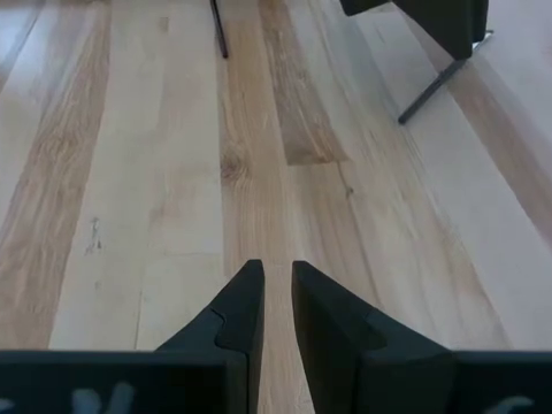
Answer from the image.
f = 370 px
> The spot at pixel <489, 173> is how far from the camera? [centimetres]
The depth is 24.4 centimetres.
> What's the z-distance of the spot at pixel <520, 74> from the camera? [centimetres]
Depth: 30.5 centimetres.
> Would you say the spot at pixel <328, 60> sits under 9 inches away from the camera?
no
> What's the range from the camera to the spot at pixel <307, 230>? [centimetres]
About 21.4 centimetres.
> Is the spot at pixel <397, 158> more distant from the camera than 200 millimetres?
yes
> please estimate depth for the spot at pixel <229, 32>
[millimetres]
Roughly 335 millimetres from the viewpoint.
